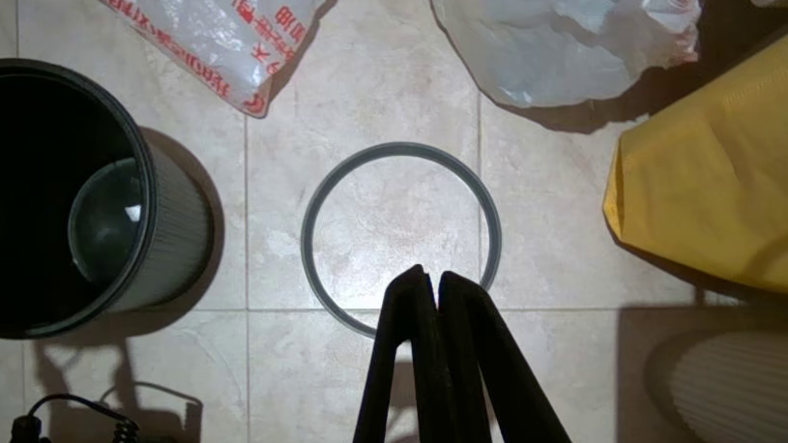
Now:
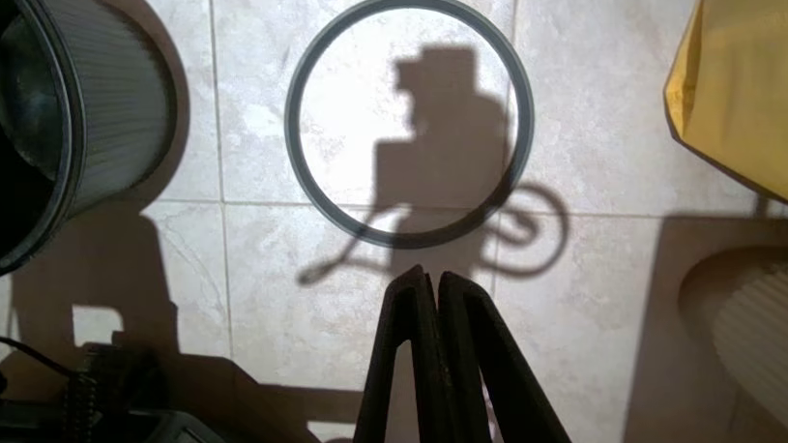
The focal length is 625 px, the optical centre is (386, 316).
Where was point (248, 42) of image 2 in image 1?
[273, 184]
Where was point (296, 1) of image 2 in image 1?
[310, 154]
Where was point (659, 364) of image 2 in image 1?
[638, 442]
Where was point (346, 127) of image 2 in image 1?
[350, 245]
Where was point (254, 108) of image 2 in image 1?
[276, 234]
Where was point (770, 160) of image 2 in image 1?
[685, 241]
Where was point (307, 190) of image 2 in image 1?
[319, 297]
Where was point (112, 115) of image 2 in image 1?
[172, 218]
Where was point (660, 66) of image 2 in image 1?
[597, 190]
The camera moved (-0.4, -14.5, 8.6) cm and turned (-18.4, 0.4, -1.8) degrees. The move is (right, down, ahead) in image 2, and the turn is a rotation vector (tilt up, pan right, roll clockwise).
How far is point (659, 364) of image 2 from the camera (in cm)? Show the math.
In image 1: (638, 442)
Lens distortion: small
Corrected for the turn = (638, 442) rotated by (18.4, -0.4, 1.8) degrees = (628, 247)
Shift in y = 247 - 364 = -117 px
Pixels from centre = 247 - 316 = -69 px
Depth = (focal length · move down - pixels from centre · move ahead) / shift = (625 · (-14.5) - (-69) · 8.6) / (-117) = (-9062.5 - (-593.4)) / (-117) = -8469.1 / (-117) = 72.4 cm
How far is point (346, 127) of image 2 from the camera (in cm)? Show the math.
In image 1: (350, 245)
Lens distortion: small
Corrected for the turn = (350, 245) rotated by (18.4, -0.4, 1.8) degrees = (348, 25)
Shift in y = 25 - 127 = -102 px
Pixels from centre = 25 - 316 = -291 px
Depth = (focal length · move down - pixels from centre · move ahead) / shift = (625 · (-14.5) - (-291) · 8.6) / (-102) = (-9062.5 - (-2502.6)) / (-102) = -6559.9 / (-102) = 64.3 cm
